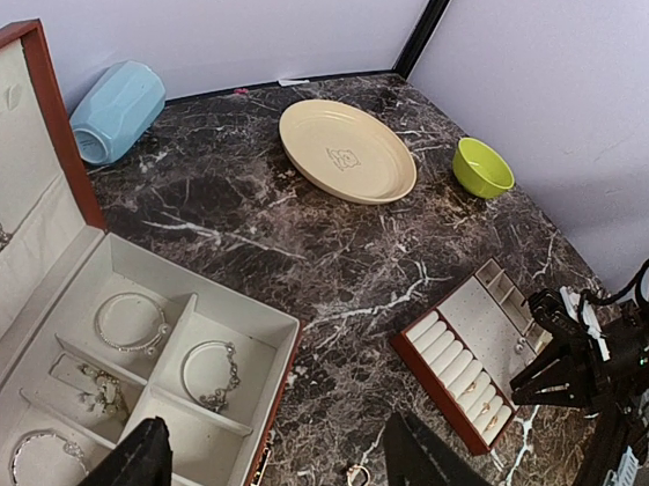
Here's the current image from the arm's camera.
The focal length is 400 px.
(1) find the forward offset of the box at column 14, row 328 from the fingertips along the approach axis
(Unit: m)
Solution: 0.114 m
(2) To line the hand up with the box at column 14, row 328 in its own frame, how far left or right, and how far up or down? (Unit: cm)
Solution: left: 17.7 cm and down: 6.8 cm
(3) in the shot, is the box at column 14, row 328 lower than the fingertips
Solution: no
